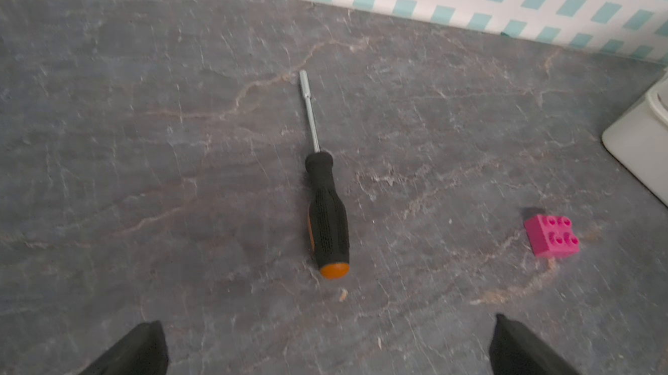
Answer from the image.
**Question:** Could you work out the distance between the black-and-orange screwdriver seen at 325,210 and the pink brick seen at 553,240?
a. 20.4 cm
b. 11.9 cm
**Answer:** a

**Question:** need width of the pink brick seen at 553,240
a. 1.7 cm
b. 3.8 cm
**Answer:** b

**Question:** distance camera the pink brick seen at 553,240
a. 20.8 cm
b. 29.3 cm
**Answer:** b

